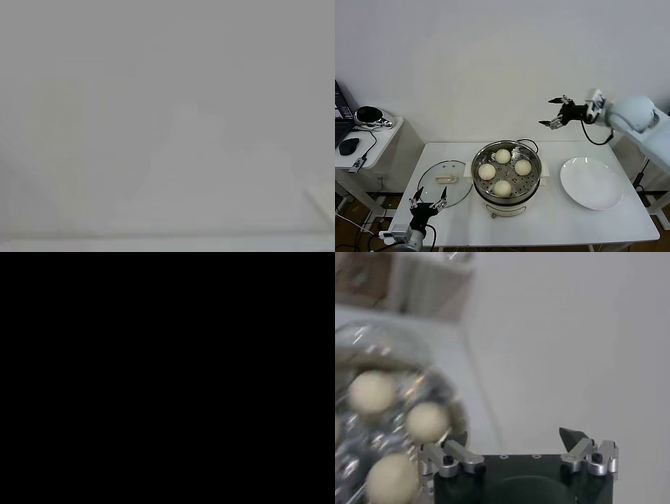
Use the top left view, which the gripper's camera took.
Tell me the distance between the camera and point (75, 112). No need to be exact. -> about 64 cm
Under 140 cm from the camera, point (87, 230)? Reply YES or NO. -> YES
Based on this photo, what's the distance between point (75, 112) and point (252, 189)? No need to be exact. -> about 26 cm
Estimate depth: point (88, 16). No need to be exact. -> about 61 cm
